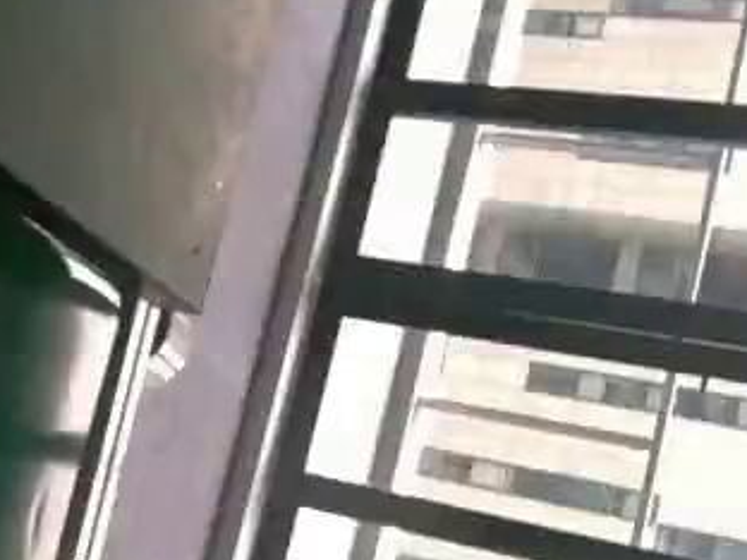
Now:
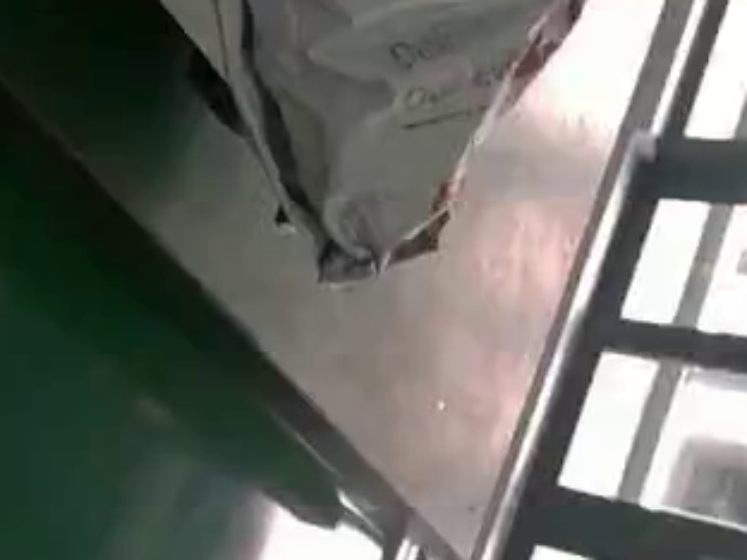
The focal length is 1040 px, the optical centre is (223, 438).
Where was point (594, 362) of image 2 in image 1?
[385, 127]
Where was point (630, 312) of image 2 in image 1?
[418, 71]
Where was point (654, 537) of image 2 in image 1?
[457, 297]
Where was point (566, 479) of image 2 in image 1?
[366, 249]
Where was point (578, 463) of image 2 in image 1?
[376, 232]
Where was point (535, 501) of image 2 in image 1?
[337, 274]
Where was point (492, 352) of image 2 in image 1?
[204, 87]
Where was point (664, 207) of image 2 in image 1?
out of view
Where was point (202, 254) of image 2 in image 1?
out of view
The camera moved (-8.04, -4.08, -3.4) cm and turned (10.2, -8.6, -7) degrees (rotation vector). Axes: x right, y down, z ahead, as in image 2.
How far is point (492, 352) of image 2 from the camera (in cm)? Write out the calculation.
Same point in image 1: (204, 87)
Lens distortion: small
Without the rotation = (204, 87) rotated by (-10.2, 8.6, 7) degrees = (389, 290)
Disparity in x = 389 - 492 = -103 px
Pixels from centre = 389 - 223 = 166 px
Depth = (focal length * move right - pixels from centre * move ahead) / disparity = (1040 * (-8.04) - 166 * (-3.4)) / (-103) = (-8361.6 - (-564.4)) / (-103) = -7797.2 / (-103) = 75.7 cm
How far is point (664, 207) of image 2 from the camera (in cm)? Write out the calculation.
Same point in image 1: out of view, so can't triangulate
Depth by eye ≈ 359.4 cm
